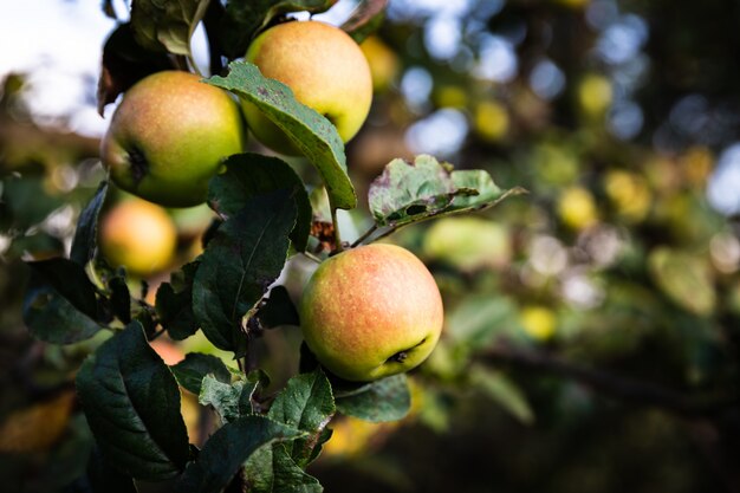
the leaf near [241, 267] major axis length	77 mm.
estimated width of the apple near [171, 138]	72 mm.
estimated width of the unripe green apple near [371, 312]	66 mm.
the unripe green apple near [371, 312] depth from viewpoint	451 mm.
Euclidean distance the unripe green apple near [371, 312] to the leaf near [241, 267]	65 mm.
